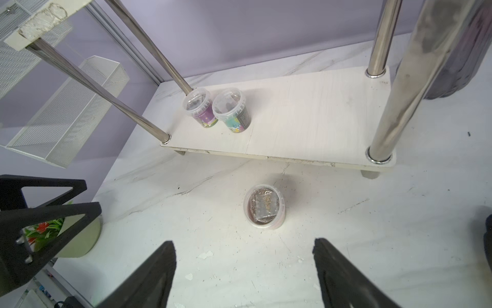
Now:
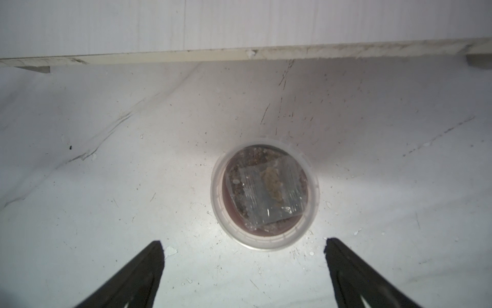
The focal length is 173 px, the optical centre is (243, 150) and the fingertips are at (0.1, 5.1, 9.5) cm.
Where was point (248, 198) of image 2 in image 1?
[257, 207]
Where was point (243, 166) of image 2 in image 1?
[257, 194]
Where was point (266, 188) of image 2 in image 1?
[264, 203]
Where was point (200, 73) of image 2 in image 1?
[248, 164]
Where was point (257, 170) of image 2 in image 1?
[262, 196]
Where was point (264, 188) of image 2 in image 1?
[263, 203]
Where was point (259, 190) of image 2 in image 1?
[261, 204]
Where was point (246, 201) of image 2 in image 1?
[256, 208]
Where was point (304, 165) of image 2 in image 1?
[279, 197]
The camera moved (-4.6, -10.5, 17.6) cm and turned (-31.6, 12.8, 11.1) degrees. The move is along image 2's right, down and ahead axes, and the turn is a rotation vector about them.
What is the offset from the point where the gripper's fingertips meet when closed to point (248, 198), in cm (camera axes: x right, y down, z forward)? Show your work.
Match in image 1: (257, 207)
Lens distortion: small
With the camera's turn undone = (257, 207) rotated by (31.6, -12.8, -11.1) degrees = (219, 109)
Shift in y = 109 − 198 = -89 px
Pixels from centre = 109 − 150 = -41 px
Depth = (focal length × move down − pixels from centre × move ahead) ÷ shift = (173 × (-10.5) − (-41) × 17.6) ÷ (-89) = (-1816.5 − (-721.6)) ÷ (-89) = -1094.9 ÷ (-89) = 12.3 cm
Right of the camera ≈ 0.4 cm
Down from the camera ≈ 3.2 cm
Offset = (right, down, depth) − fingertips = (0.4, 3.2, 12.3) − (0.1, 5.1, 9.5) = (0.3, -1.9, 2.8) cm
Between the fingers? no
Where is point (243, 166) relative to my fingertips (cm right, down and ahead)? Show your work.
Match in image 1: (257, 194)
Lens distortion: small
With the camera's turn undone = (257, 194) rotated by (31.6, -12.8, -11.1) degrees = (216, 96)
Shift in y = 96 − 166 = -70 px
Pixels from centre = 96 − 150 = -54 px
Depth = (focal length × move down − pixels from centre × move ahead) ÷ shift = (173 × (-10.5) − (-54) × 17.6) ÷ (-70) = (-1816.5 − (-950.4)) ÷ (-70) = -866.1 ÷ (-70) = 12.4 cm
Right of the camera = (x − centre x) × depth ÷ focal length = (243 − 243) × 12.4 ÷ 173 = 0.0 cm
Down from the camera = (y − centre y) × depth ÷ focal length = (166 − 150) × 12.4 ÷ 173 = 1.1 cm
Offset = (right, down, depth) − fingertips = (0.0, 1.1, 12.4) − (0.1, 5.1, 9.5) = (-0.1, -4.0, 2.9) cm
Between the fingers? no
